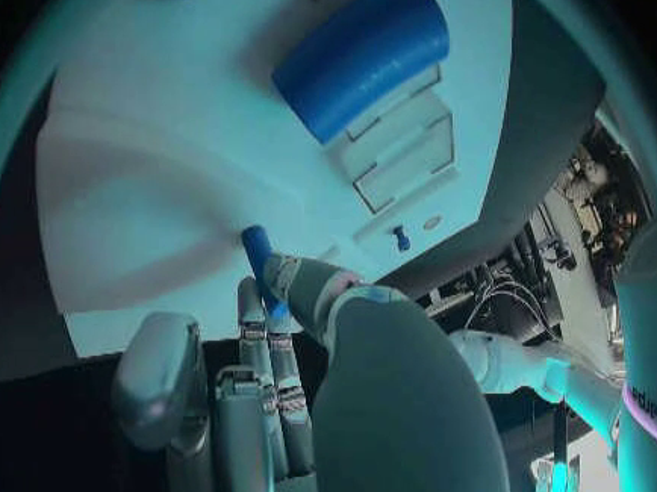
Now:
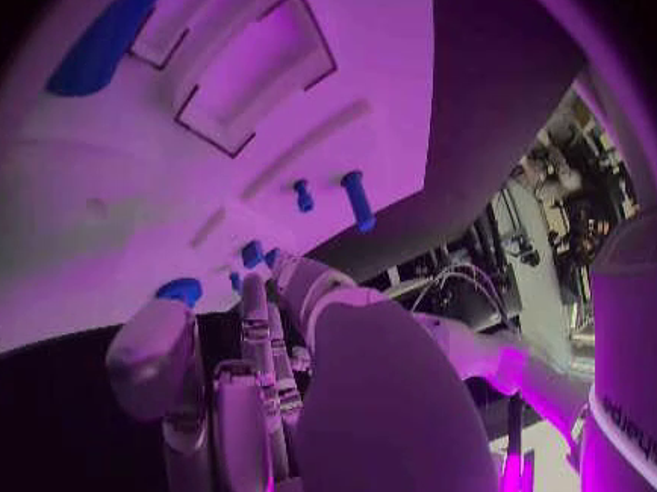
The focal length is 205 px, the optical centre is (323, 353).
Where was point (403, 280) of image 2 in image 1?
[444, 297]
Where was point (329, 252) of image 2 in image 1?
[394, 278]
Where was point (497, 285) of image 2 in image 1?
[538, 296]
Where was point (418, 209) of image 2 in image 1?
[471, 237]
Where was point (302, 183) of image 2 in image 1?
[400, 229]
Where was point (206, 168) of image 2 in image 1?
[339, 214]
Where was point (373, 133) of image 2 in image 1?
[454, 190]
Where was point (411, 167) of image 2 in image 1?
[472, 208]
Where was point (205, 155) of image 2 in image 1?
[342, 204]
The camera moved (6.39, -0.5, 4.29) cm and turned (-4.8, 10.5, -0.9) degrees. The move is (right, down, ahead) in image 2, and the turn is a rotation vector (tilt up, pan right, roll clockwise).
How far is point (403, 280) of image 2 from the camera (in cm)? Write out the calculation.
In image 1: (444, 297)
Lens distortion: too large to triangulate
Depth ≈ 157.9 cm
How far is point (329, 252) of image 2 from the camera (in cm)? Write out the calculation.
In image 1: (394, 278)
Lens distortion: too large to triangulate
Depth ≈ 33.7 cm
